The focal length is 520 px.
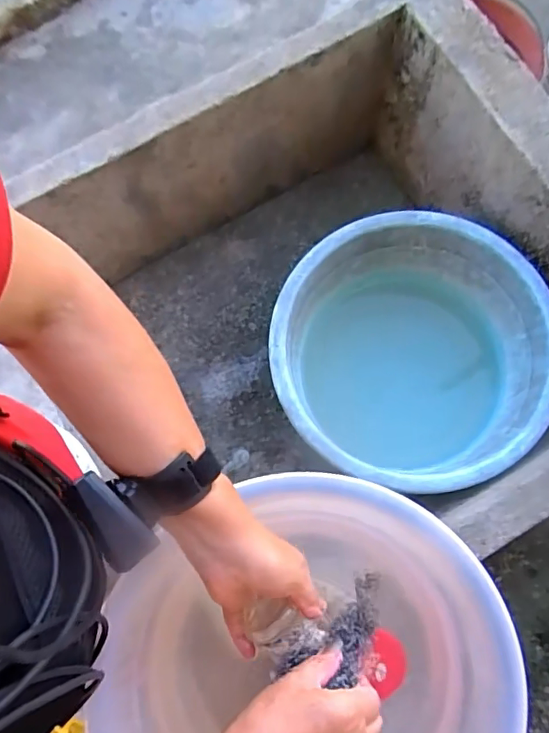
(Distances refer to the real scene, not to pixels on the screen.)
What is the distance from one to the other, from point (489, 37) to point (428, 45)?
2.89 inches

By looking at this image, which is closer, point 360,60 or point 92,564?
point 92,564

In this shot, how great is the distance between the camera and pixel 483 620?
40.3 centimetres

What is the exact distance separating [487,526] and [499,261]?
0.34 metres

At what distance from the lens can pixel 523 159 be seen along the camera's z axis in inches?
25.35

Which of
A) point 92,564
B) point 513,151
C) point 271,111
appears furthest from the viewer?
point 271,111

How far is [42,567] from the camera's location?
12.46 inches

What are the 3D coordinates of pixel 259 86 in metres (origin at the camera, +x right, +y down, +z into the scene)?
(-0.016, -0.341, 0.708)

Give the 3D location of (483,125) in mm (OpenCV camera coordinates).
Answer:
(260, -291, 681)

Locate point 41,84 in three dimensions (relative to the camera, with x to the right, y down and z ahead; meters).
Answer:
(-0.665, -0.788, 1.658)

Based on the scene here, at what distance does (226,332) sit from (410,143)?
15.10 inches

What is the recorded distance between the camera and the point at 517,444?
0.58 m

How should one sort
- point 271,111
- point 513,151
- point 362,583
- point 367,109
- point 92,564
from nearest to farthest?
1. point 92,564
2. point 362,583
3. point 513,151
4. point 271,111
5. point 367,109

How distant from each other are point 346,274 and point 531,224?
24.2cm

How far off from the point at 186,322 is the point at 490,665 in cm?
59.7

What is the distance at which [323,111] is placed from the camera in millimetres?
795

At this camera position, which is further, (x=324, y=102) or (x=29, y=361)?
(x=324, y=102)

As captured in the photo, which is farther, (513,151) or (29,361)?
(513,151)

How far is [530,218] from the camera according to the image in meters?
0.67

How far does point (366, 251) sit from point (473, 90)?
0.733 feet

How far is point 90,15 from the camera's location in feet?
5.46

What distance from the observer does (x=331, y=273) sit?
2.305ft

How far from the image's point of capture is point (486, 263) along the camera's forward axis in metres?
0.68
